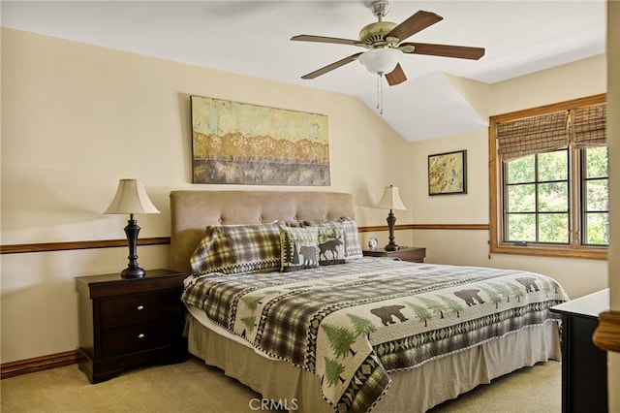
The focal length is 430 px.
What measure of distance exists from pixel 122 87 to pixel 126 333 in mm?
1972

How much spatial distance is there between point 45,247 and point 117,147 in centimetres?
94

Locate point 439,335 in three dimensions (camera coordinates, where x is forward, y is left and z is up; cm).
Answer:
(230, -69, -69)

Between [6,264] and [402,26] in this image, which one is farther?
[6,264]

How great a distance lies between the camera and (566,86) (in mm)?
4090

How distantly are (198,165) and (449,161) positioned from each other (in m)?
2.93

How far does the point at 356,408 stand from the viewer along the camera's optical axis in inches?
73.2

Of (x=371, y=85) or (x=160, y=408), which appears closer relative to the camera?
(x=160, y=408)

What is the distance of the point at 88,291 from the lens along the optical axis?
2.96 m

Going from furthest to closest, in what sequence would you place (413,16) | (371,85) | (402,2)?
(371,85), (402,2), (413,16)

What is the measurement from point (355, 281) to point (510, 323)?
100 centimetres

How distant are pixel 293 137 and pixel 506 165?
2.33 meters

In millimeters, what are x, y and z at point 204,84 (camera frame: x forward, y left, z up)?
(4012, 978, 1132)

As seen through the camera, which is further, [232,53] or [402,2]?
[232,53]

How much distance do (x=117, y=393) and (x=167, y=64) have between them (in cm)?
266

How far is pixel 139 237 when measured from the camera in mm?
3611

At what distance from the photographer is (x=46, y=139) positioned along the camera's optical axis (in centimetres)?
325

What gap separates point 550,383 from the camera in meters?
2.74

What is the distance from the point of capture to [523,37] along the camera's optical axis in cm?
346

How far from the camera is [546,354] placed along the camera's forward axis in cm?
303

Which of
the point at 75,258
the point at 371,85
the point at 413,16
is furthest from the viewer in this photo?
the point at 371,85

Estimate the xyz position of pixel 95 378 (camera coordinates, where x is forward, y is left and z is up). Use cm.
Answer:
(292, 145, -116)

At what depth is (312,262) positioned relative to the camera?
11.8 ft
